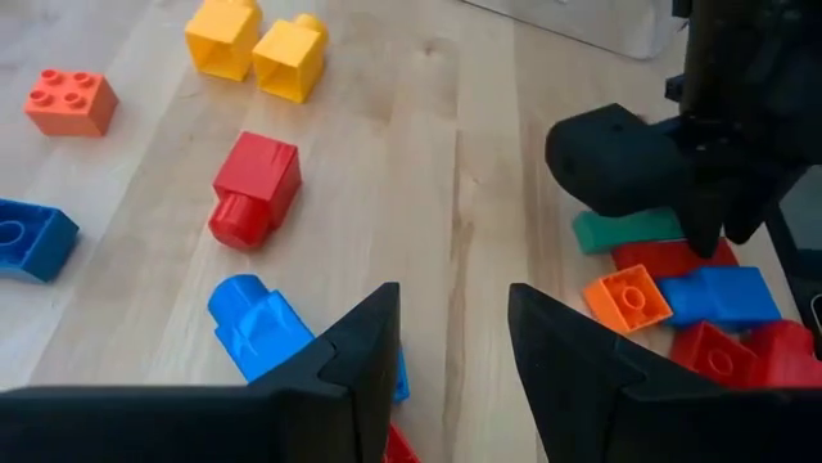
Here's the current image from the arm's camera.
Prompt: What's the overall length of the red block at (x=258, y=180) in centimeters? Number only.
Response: 6

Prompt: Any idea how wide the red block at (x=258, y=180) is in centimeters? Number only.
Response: 4

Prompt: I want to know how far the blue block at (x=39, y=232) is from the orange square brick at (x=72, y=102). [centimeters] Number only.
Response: 8

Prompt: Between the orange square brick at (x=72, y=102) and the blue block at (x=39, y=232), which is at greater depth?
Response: orange square brick

